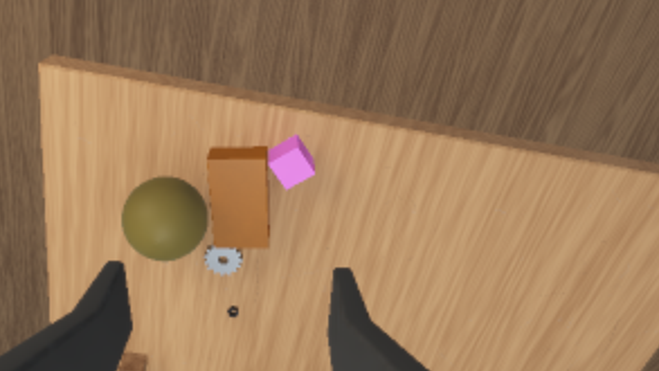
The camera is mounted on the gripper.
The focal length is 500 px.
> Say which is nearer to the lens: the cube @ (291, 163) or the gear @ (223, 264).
The cube
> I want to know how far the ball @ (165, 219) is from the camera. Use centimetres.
34.6 centimetres
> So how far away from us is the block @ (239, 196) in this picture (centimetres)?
38.4 centimetres
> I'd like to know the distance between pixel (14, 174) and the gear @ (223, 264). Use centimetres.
91.6 centimetres
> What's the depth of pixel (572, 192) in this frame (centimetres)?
43.6 centimetres
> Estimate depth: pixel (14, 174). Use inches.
42.4 inches
